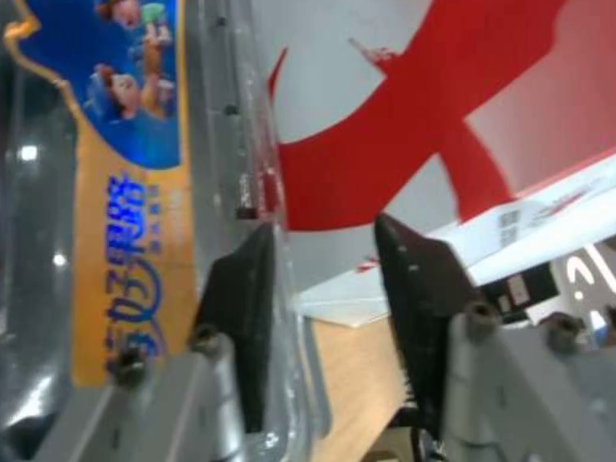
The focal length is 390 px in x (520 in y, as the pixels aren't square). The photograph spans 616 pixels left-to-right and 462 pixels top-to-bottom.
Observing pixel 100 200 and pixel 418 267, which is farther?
pixel 100 200

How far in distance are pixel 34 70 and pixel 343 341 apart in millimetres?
297

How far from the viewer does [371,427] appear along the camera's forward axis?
1.275ft

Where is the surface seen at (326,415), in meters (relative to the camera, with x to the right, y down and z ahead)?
(0.014, 0.105, 0.299)

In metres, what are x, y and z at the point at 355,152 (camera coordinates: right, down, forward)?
(0.029, -0.036, 0.242)

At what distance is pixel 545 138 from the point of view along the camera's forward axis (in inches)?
7.99

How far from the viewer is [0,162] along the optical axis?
12.2 cm

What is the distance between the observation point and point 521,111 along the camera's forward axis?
8.13 inches

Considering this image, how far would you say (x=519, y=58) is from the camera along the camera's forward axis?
20.7 centimetres

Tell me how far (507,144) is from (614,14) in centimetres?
6.3

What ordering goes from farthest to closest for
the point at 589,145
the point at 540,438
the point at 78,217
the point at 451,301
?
the point at 589,145
the point at 78,217
the point at 451,301
the point at 540,438

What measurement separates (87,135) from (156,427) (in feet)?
0.36

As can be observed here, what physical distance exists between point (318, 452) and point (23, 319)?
211 mm

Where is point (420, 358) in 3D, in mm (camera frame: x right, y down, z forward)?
(26, 22, 93)

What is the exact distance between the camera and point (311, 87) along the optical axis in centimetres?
25.6

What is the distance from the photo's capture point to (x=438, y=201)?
0.727 feet

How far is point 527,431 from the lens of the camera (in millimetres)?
68

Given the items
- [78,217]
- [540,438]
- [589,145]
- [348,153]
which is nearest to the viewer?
[540,438]

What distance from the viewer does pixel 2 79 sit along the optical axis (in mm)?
128

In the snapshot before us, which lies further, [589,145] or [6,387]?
[589,145]

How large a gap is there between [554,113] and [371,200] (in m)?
0.10

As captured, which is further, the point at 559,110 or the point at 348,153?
the point at 348,153

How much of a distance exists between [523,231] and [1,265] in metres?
0.28
